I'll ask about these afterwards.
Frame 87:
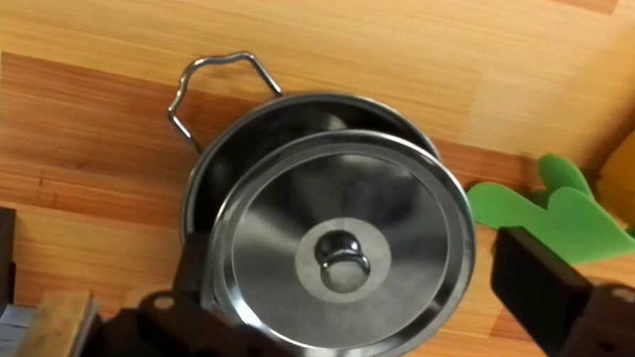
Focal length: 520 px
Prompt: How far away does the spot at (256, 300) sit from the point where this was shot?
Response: 0.180 m

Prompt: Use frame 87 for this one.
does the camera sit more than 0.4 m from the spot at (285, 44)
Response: no

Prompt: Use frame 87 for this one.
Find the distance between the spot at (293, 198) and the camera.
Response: 0.172 m

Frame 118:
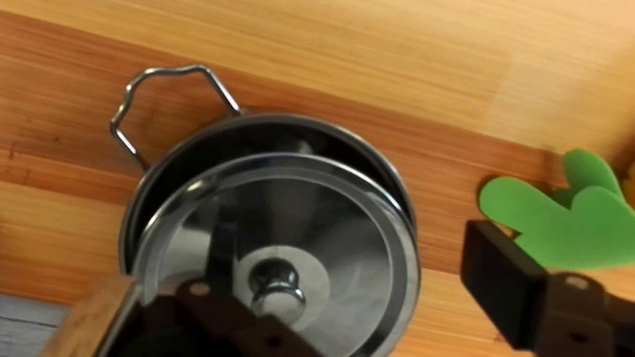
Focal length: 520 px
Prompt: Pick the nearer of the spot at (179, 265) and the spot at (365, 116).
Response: the spot at (179, 265)

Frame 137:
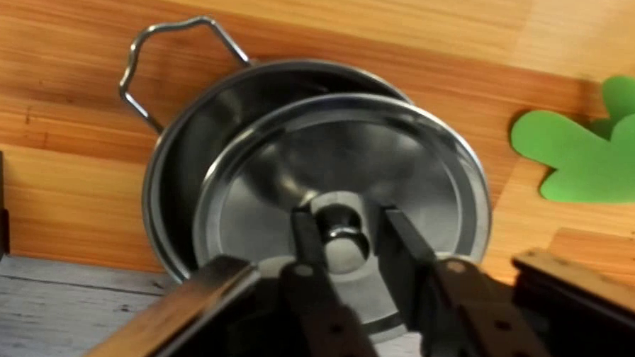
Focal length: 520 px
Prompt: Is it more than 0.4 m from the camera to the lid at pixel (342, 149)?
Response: no

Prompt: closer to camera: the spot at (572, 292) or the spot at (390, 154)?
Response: the spot at (572, 292)

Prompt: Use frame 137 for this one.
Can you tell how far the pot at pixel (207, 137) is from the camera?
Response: 0.169 m

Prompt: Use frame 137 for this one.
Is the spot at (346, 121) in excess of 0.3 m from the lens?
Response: no

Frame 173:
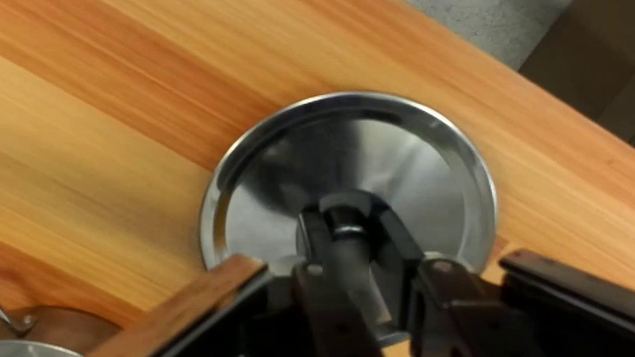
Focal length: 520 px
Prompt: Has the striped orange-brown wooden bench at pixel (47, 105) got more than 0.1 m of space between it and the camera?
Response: yes

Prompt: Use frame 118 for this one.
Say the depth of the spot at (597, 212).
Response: 0.191 m

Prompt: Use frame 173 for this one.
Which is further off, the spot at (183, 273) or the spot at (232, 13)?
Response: the spot at (183, 273)

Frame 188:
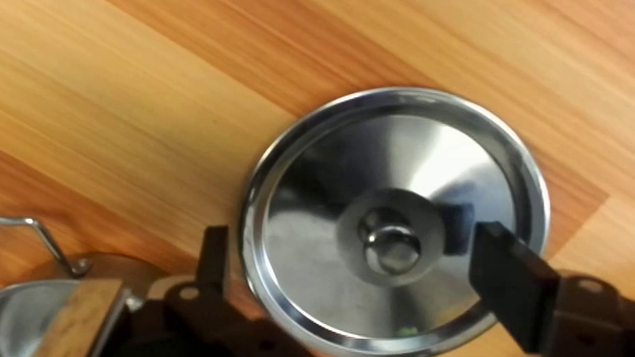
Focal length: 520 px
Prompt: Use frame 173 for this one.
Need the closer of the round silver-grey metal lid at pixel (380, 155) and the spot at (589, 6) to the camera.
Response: the round silver-grey metal lid at pixel (380, 155)

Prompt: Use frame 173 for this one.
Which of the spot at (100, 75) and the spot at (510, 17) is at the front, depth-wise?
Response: the spot at (100, 75)

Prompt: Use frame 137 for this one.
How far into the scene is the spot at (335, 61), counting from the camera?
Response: 0.177 m

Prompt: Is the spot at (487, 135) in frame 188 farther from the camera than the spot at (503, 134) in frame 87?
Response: no

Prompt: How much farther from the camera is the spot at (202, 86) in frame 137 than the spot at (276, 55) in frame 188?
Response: 0.023 m

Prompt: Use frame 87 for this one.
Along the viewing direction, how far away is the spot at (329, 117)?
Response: 0.182 m

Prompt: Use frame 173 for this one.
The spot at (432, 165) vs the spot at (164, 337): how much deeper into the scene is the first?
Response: 0.075 m

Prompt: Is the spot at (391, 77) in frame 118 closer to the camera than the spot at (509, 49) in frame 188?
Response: no

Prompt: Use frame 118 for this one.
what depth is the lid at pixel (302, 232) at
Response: 0.161 m

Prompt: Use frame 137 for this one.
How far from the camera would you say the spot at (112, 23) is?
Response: 0.161 m

